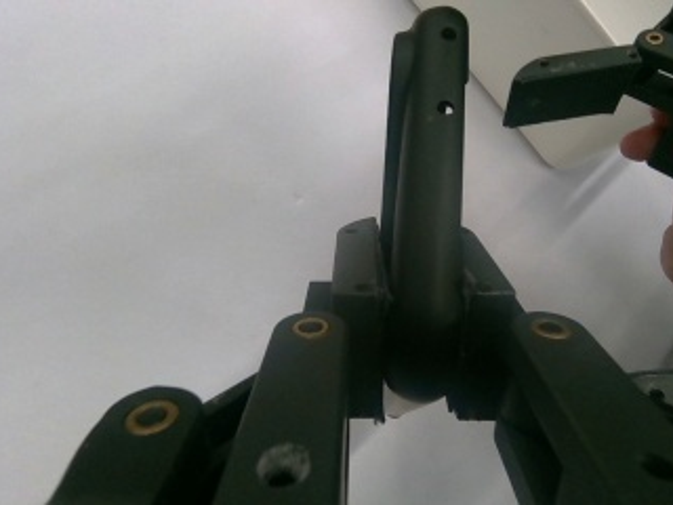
camera distance: the spot at pixel column 444, row 457 less than the spot at pixel column 47, row 440? Write 1 for yes and 0 for no.
Answer:
0
Checking: how far is the spot at pixel column 343, row 190 from the spot at pixel column 22, row 78? (in cm)
Answer:
17.6
What's the z-distance of the spot at pixel column 343, row 190 from the camera? (in cm)
Answer:
27.4
am i right that the spot at pixel column 619, row 196 is further from camera than the spot at pixel column 213, row 81
Write 1 for yes and 0 for no.
Answer:
1
depth of the spot at pixel column 577, row 137
(in cm)
Answer:
29.1
Is the spot at pixel column 22, row 78 more distant from the camera than 60 cm? Write 1 for yes and 0 for no.
Answer:
0
